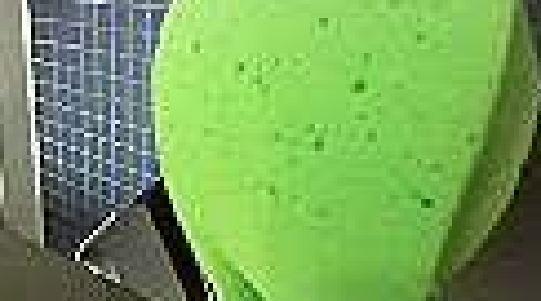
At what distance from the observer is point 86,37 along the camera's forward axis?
90.5cm

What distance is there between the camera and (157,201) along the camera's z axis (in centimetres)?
51.4

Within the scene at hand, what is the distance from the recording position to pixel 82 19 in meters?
0.902

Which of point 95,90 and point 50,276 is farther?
point 95,90

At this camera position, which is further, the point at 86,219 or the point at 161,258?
the point at 86,219

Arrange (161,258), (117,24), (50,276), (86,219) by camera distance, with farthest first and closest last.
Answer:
(86,219) → (117,24) → (161,258) → (50,276)

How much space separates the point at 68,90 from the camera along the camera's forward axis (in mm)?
978

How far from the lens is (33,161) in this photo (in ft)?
3.654

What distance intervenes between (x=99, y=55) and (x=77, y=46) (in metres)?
0.083

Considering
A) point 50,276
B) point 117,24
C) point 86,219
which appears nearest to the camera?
point 50,276

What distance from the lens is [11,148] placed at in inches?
41.11

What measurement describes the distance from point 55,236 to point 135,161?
0.482 metres

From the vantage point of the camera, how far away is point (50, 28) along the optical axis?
0.965m

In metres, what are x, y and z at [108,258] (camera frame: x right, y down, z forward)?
(-0.241, 0.162, 0.557)

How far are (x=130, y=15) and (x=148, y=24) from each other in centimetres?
5.7

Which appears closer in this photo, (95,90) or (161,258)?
(161,258)

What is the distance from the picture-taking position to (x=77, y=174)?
1033 millimetres

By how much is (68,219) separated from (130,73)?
20.66 inches

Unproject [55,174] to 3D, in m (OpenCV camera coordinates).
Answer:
(-0.625, 0.071, 1.084)

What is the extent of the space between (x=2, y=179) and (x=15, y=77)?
0.288 m

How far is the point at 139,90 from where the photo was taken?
85.5 centimetres

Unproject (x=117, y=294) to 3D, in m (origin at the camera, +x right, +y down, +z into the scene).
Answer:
(-0.107, 0.101, 0.263)

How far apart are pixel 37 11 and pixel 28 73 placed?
0.588 ft
